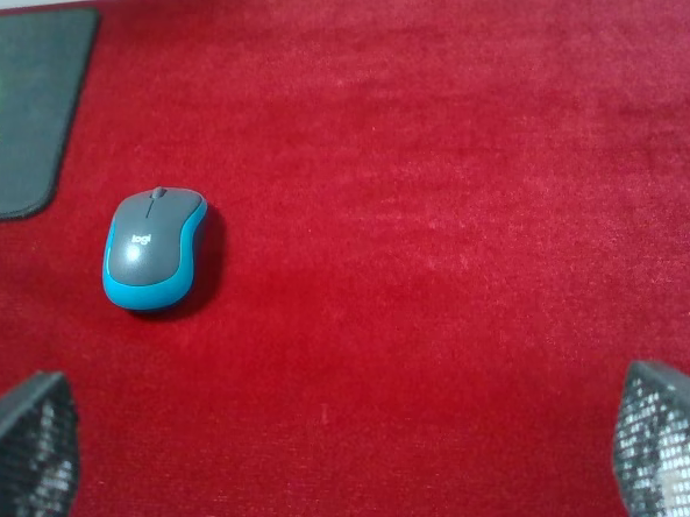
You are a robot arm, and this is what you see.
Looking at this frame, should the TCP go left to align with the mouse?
yep
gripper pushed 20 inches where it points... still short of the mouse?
nope
